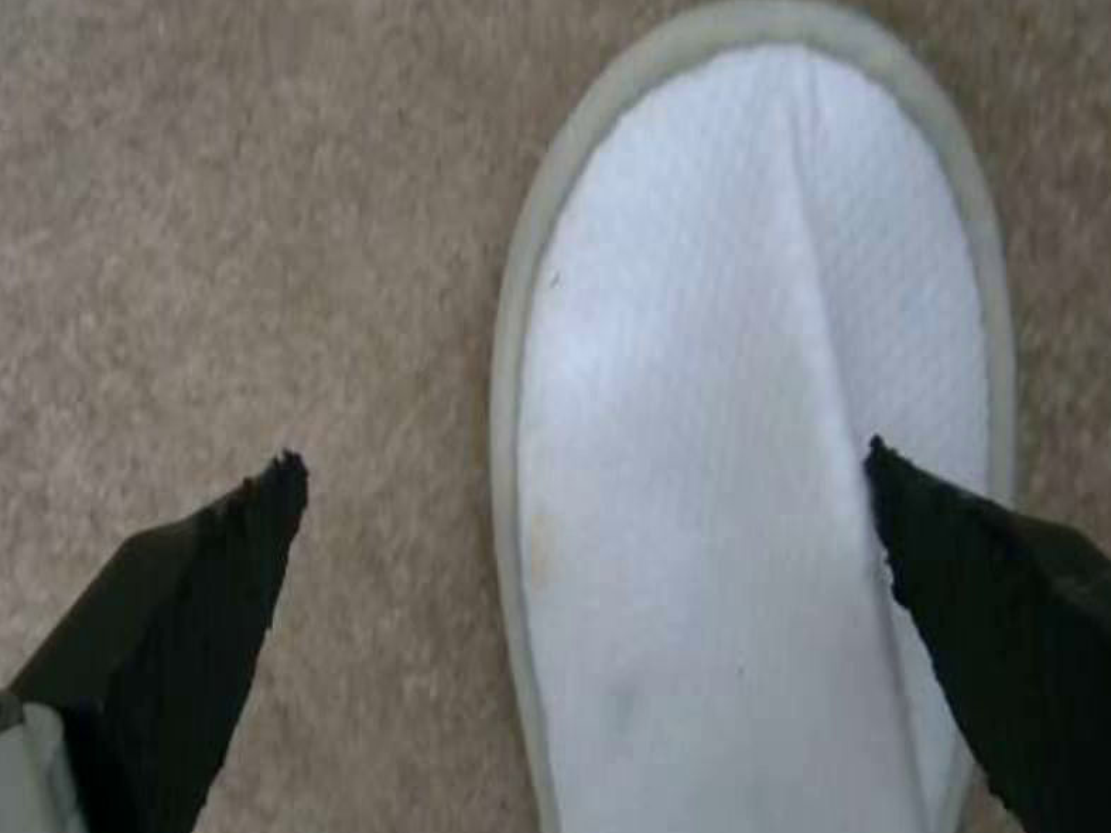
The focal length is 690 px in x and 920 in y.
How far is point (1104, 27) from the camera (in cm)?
14.6
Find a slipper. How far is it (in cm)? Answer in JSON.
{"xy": [759, 468], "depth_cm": 13.5}
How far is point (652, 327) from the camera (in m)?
0.135
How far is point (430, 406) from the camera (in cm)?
16.8
